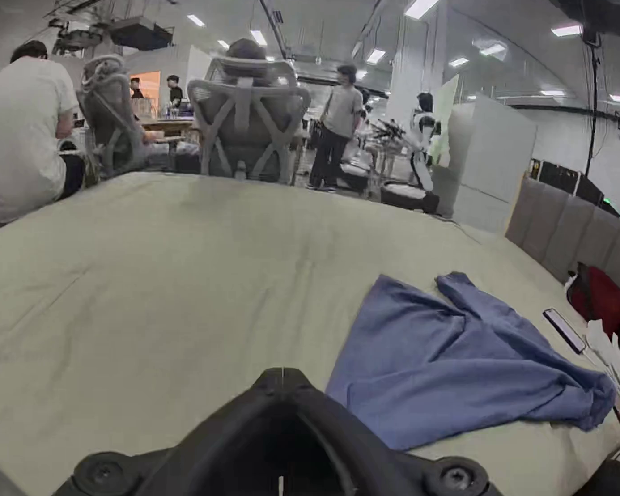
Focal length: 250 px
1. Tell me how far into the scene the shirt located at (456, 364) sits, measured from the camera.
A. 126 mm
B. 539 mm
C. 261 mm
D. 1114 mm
C. 261 mm
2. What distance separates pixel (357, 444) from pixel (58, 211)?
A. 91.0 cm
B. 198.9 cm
A. 91.0 cm
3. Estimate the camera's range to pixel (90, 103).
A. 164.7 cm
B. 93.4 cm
B. 93.4 cm
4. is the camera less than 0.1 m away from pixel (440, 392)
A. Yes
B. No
B. No
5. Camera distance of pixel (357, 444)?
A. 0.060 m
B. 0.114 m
A. 0.060 m
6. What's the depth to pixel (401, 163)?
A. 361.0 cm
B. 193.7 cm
A. 361.0 cm
